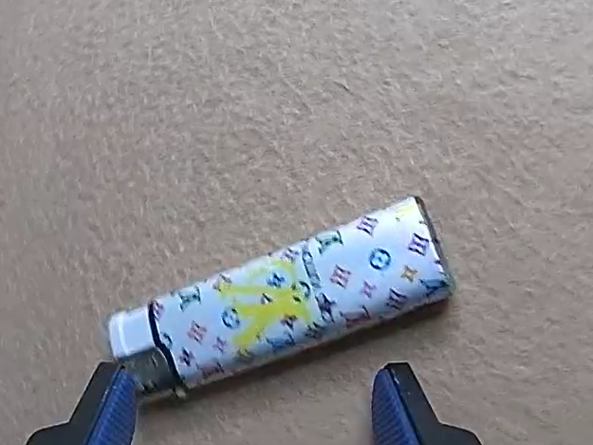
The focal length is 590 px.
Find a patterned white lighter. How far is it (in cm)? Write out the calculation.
Position in the image: (287, 292)
Edges: (260, 257), (296, 354)
Apparent span = sqrt((296 - 260)^2 + (354 - 257)^2) = 103 px
Physical span ≈ 2.3 cm
Depth = focal length * physical span / apparent span = 590 * 2.3 / 103 = 13.2 cm
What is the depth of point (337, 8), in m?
0.14
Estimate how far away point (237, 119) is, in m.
0.15
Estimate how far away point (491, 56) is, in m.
0.13
